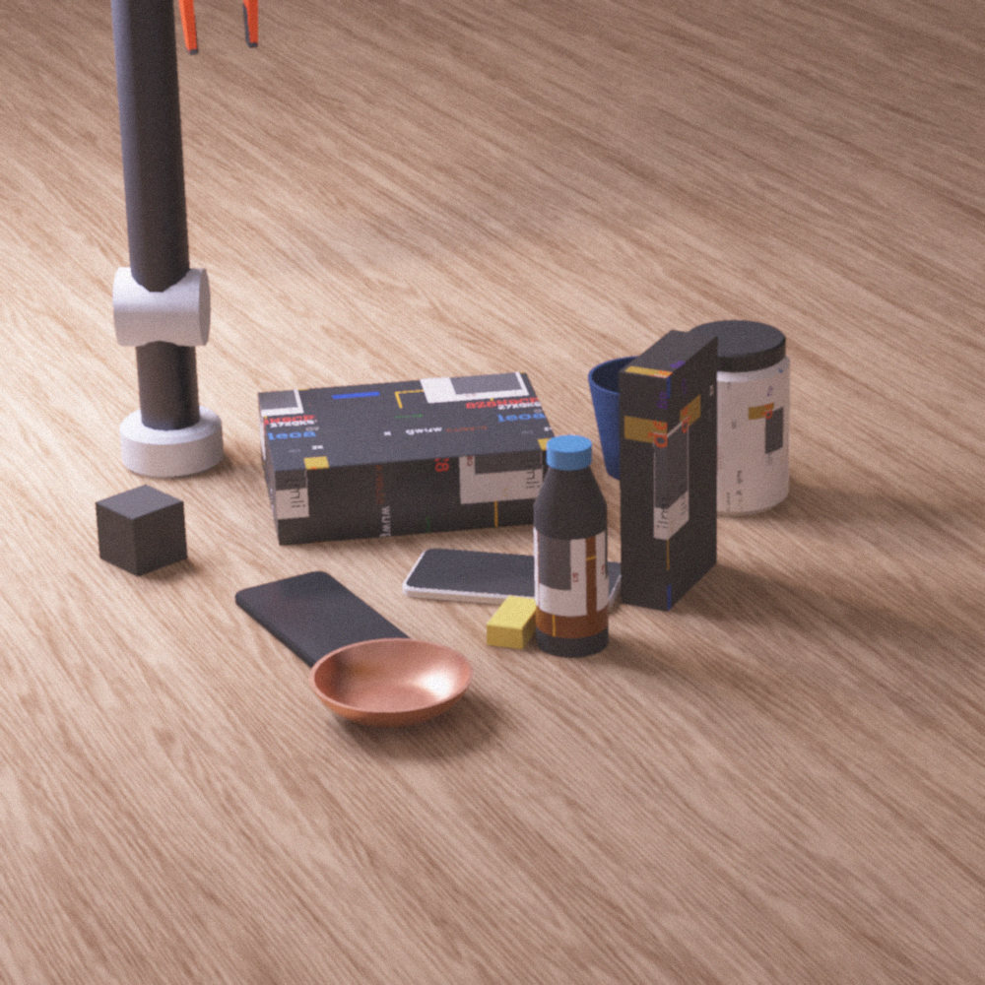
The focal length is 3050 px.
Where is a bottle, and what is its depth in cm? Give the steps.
Position in the image: (570, 554)
Edges: (569, 435), (572, 657)
Size in pixels = sqrt((572 - 569)^2 + (657 - 435)^2) = 222 px
Physical size ≈ 15.3 cm
Depth = focal length * physical size / size in pixels = 3050 * 15.3 / 222 = 210.2 cm
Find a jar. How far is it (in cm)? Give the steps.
Position in the image: (751, 416)
Edges: (735, 320), (765, 510)
Size in pixels = sqrt((765 - 735)^2 + (510 - 320)^2) = 192 px
Physical size ≈ 14.5 cm
Depth = focal length * physical size / size in pixels = 3050 * 14.5 / 192 = 230.3 cm
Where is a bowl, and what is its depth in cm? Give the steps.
Position in the image: (391, 681)
Edges: (310, 683), (470, 683)
Size in pixels = 470 - 310 = 160 px
Physical size ≈ 10.4 cm
Depth = focal length * physical size / size in pixels = 3050 * 10.4 / 160 = 198.2 cm
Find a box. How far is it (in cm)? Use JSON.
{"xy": [403, 457], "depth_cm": 224.9}
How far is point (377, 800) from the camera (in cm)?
189.6
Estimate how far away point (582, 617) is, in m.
2.061
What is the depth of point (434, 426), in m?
2.302
